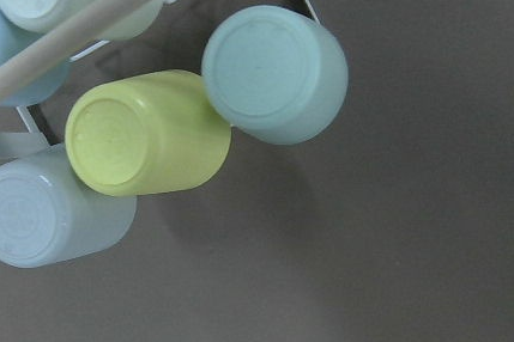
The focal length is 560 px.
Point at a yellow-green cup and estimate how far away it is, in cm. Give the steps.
Position in the image: (146, 133)
Endpoints: (138, 76), (157, 191)
Apparent size = √((157 - 138)² + (191 - 76)²) = 117 px
Physical size ≈ 6.0 cm
Depth = focal length · physical size / apparent size = 560 · 6.0 / 117 = 28.7 cm
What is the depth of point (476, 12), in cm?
39.1
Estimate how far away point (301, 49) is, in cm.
26.1
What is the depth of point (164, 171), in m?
0.29
